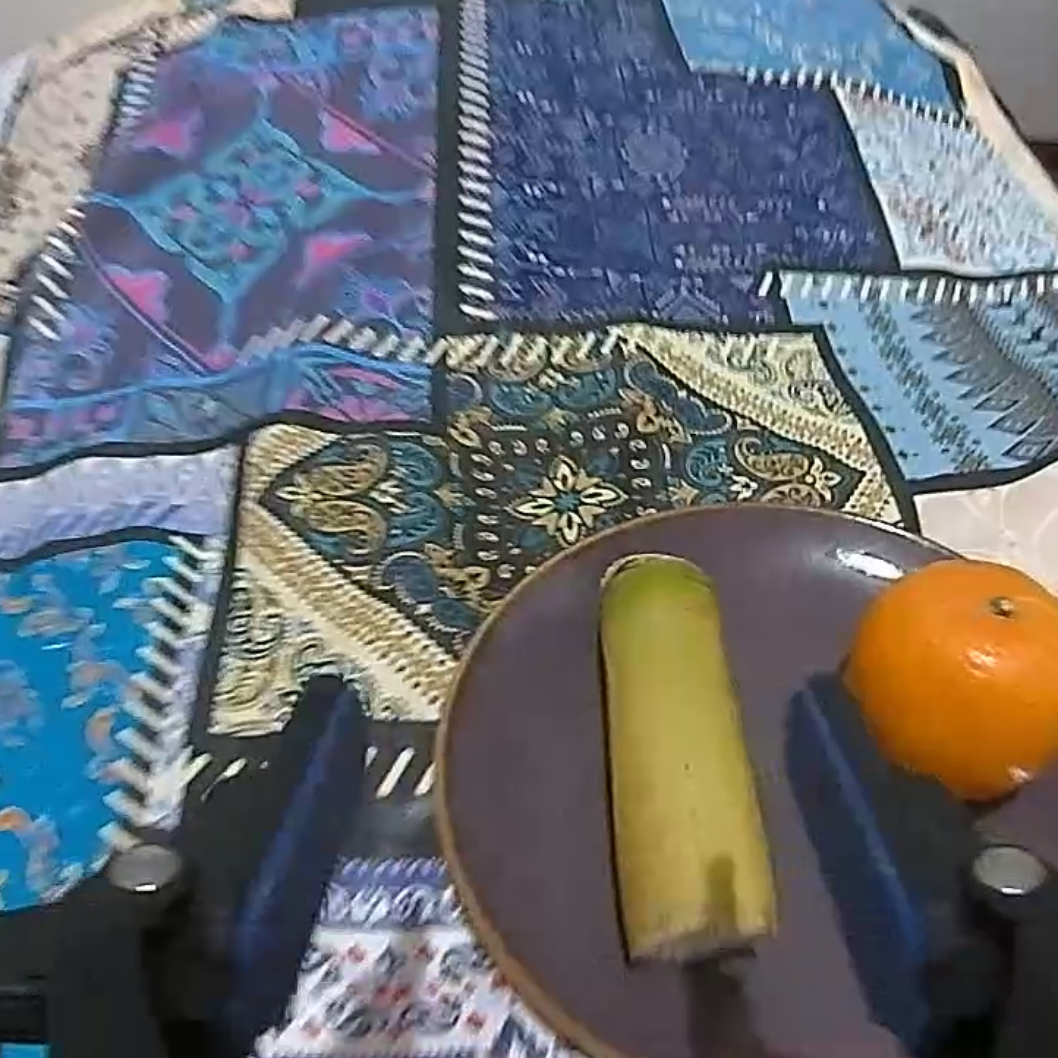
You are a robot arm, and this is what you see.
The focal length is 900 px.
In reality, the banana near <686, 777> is 33 millimeters wide.
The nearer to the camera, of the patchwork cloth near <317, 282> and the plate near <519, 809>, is the plate.
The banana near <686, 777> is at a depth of 198 millimeters.
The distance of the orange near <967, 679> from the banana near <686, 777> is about 75 millimeters.
